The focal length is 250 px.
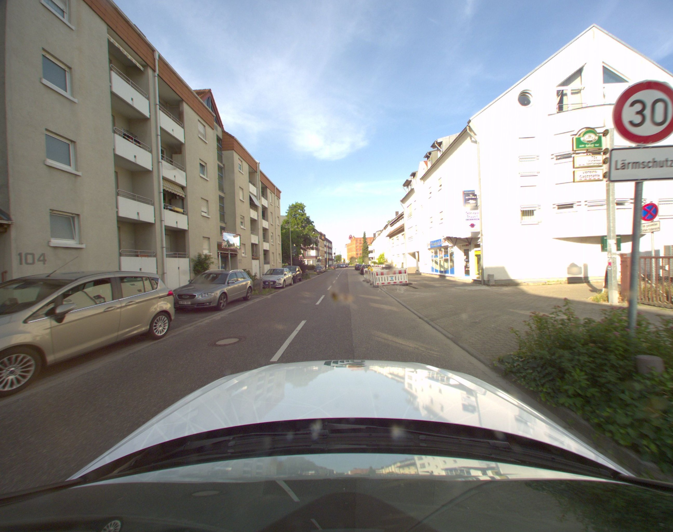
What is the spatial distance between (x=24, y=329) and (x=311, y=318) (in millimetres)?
5229

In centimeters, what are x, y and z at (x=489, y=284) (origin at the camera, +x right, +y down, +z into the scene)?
(821, 111, 1397)

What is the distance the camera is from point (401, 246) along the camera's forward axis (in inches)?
1454

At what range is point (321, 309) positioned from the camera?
8786mm

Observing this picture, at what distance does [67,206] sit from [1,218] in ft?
6.02

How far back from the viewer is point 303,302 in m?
10.7

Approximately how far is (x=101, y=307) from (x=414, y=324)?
21.4 ft

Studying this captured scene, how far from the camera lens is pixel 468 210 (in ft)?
52.4

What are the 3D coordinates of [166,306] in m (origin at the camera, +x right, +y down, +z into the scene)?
(-4.21, 1.00, 6.06)

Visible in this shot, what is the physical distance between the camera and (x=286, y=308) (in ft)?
30.5

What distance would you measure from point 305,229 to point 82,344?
58.3 metres

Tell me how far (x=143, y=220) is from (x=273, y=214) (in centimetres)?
2349

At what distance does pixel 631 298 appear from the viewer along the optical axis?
293 inches

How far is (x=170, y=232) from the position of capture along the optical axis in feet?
54.1

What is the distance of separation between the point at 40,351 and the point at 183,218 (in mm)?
14177

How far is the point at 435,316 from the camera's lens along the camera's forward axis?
708cm

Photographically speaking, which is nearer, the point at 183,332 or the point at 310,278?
the point at 183,332

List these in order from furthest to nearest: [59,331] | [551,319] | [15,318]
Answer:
[59,331] > [15,318] > [551,319]

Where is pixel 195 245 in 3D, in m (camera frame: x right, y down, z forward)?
(-9.88, -1.28, 17.12)

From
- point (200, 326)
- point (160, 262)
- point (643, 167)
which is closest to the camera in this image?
point (643, 167)

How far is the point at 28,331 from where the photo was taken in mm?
3490

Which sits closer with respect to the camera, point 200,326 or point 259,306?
point 200,326

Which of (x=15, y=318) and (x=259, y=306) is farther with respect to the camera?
(x=259, y=306)
